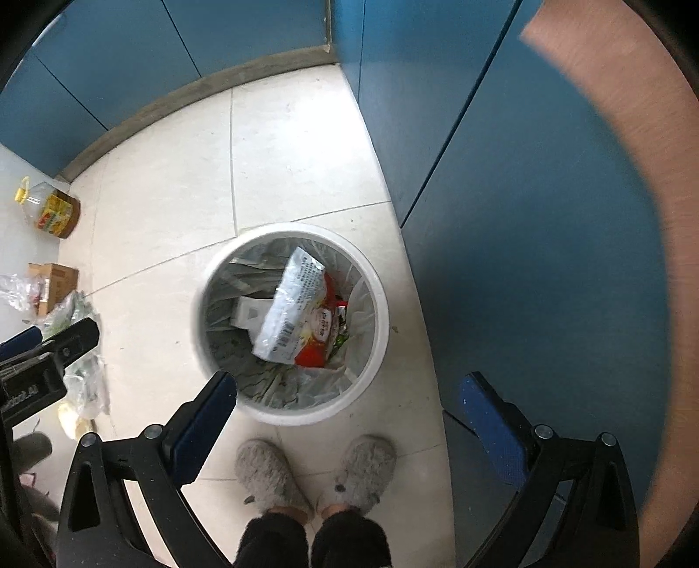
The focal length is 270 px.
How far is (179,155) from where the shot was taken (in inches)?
24.20

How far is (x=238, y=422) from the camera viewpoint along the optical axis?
52.7cm

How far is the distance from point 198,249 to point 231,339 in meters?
0.34

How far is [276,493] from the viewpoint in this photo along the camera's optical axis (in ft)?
1.43

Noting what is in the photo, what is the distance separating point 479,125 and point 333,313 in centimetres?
36.5

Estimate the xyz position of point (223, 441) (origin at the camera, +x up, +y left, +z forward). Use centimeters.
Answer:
(-34.8, 29.6, 52.0)

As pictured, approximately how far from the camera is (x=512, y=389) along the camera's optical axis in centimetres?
19.3

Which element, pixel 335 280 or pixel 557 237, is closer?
pixel 557 237

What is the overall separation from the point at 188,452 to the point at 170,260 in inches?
26.19

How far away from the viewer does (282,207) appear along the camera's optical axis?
58.6 centimetres

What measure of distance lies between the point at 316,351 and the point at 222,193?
472 millimetres

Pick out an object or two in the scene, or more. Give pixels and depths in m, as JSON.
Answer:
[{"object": "white trash bin", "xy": [380, 315], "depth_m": 0.289}, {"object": "tiled floor", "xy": [284, 144], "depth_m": 0.607}, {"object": "blue cabinet", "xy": [524, 262], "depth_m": 0.153}, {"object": "red-and-white sugar bag", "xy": [302, 319], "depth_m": 0.364}]

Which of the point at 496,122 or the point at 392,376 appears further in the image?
the point at 392,376

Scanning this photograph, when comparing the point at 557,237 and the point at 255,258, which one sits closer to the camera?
the point at 557,237

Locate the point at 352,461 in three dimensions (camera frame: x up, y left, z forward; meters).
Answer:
(-0.350, -0.011, 0.490)

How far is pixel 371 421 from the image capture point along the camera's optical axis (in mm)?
529

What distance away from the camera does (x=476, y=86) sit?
13.5cm

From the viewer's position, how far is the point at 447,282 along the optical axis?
1.037ft
